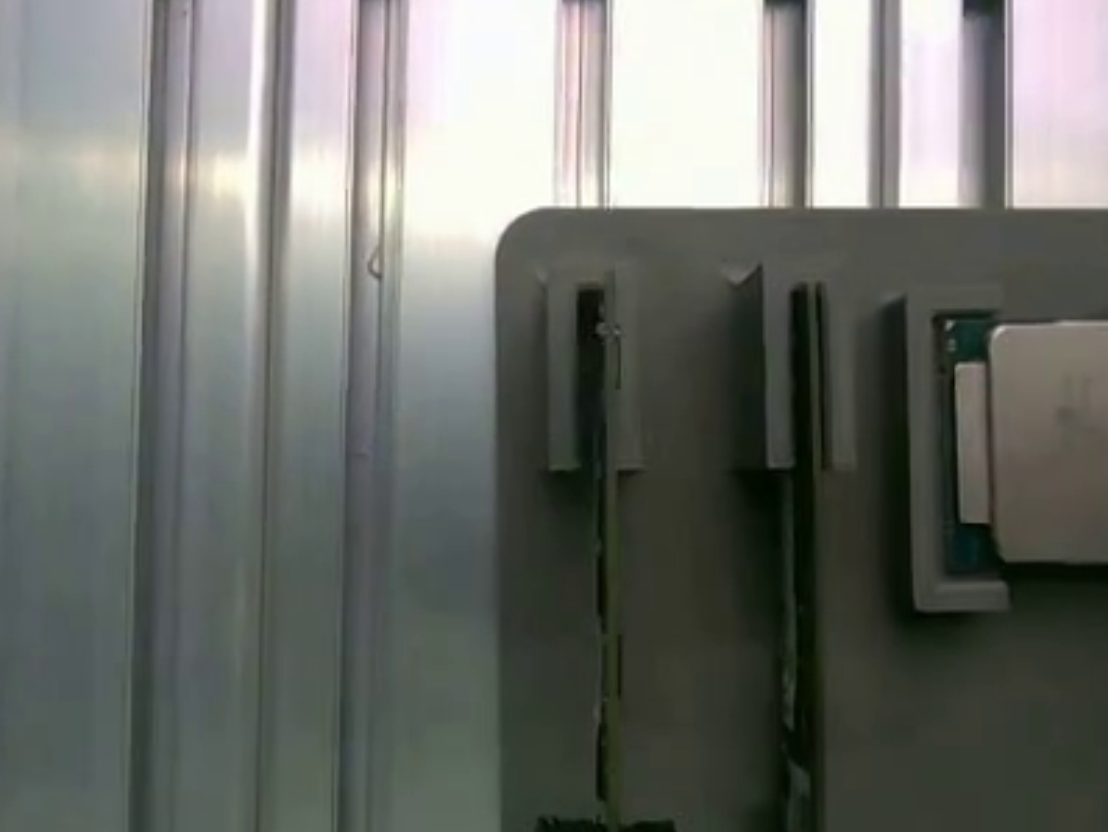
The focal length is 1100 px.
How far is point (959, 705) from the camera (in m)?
0.203
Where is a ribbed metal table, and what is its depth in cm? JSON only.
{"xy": [87, 605], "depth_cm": 20.7}
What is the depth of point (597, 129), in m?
0.215
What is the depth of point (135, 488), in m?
0.209
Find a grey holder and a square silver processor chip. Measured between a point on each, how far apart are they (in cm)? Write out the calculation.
Grey holder: pixel (1059, 794), depth ≈ 20.4 cm
Square silver processor chip: pixel (1089, 443), depth ≈ 19.3 cm
Offset across the image ≈ 6.6 cm
Depth offset = 20.4 - 19.3 = 1.1 cm
Total distance = √(offset across the image² + depth offset²) = √(6.6² + 1.1²) = 6.7 cm
